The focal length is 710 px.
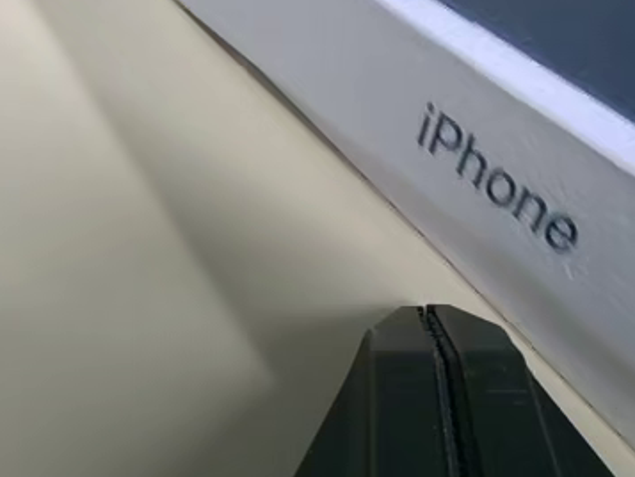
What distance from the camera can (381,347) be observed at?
0.076 meters

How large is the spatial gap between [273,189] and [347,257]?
2.0cm

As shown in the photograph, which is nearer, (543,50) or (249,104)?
(543,50)

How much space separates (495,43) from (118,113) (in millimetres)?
76

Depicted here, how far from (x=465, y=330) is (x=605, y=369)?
0.107ft

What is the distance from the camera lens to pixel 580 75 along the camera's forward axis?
9.3cm

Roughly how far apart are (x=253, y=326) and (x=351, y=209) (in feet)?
0.101

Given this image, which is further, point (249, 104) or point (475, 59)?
point (249, 104)

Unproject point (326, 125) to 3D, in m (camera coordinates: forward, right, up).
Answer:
(0.131, 0.002, 0.021)

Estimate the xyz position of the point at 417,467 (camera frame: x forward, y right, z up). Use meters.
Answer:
(0.061, 0.009, -0.020)

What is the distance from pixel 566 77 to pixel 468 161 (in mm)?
18

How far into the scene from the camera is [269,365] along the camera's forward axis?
0.352 ft

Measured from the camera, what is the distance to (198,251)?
12.0cm

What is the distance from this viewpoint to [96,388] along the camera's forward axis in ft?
0.335

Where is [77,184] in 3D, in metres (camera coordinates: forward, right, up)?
(0.127, -0.042, 0.010)

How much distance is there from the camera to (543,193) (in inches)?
3.70

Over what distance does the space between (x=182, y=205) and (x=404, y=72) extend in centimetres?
4.6

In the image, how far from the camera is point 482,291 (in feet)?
0.373

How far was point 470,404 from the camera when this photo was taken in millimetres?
67

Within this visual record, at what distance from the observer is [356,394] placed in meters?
0.072
